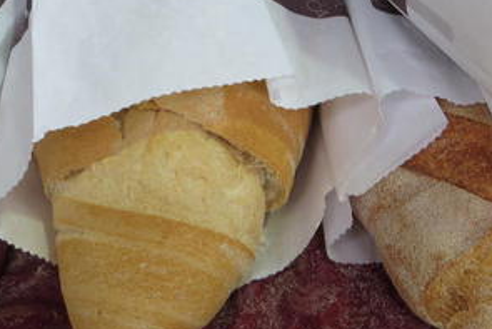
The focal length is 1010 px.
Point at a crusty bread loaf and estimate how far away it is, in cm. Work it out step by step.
Pixel: (164, 211)
Opposite edges: (74, 328), (264, 84)
Span in the image = sqrt((264 - 74)^2 + (328 - 84)^2) = 309 px
Actual span: about 14.4 cm
Distance = focal length * actual span / span in the image = 1010 * 14.4 / 309 = 47.1 cm
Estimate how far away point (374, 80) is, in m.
0.51
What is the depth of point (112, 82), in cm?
47.4
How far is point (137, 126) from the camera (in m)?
0.48
